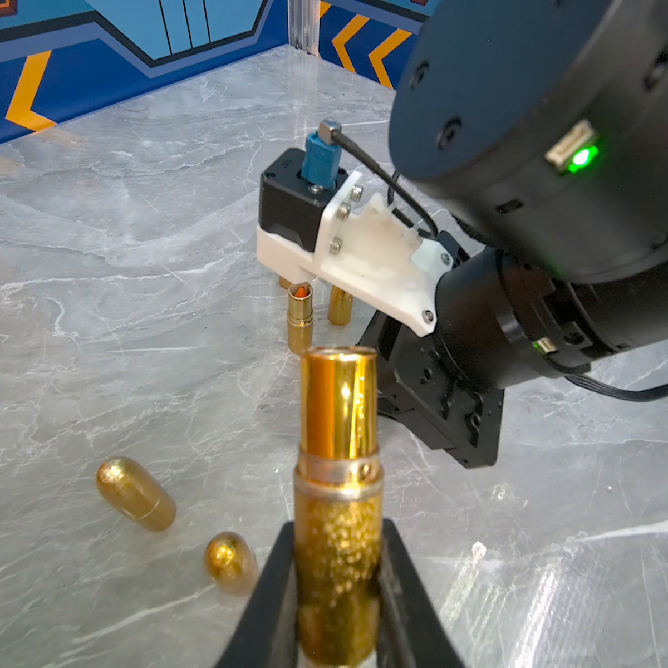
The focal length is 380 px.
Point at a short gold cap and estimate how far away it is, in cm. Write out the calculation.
Pixel: (353, 435)
Endpoints: (338, 348), (338, 458)
Span in the image = 458 − 348 = 110 px
Actual span ≈ 2.0 cm
Distance from the camera = focal length × actual span ÷ span in the image = 380 × 2.0 ÷ 110 = 6.9 cm
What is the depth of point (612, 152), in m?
0.069
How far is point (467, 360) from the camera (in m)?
0.164
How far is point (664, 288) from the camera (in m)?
0.110
